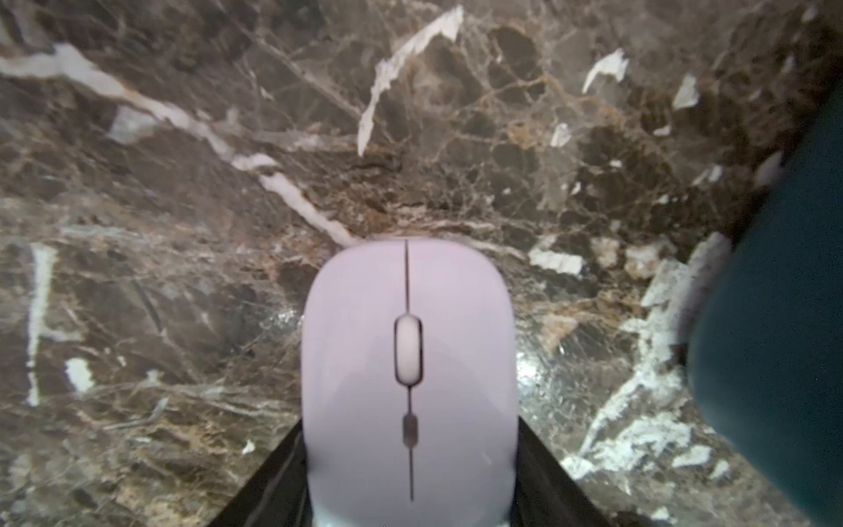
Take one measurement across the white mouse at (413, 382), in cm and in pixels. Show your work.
True size ≈ 5.6 cm
Edge pixels: (302, 382), (516, 382)
Size in pixels = 516 - 302 = 214 px
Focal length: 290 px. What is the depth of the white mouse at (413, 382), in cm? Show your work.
Depth = focal length * true size / size in pixels = 290 * 5.6 / 214 = 7.6 cm
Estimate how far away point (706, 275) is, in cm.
9.9
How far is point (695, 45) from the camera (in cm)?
8.0
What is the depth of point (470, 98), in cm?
8.1
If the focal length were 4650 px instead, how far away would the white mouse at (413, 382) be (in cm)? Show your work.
Depth = focal length * true size / size in pixels = 4650 * 5.6 / 214 = 121.7 cm
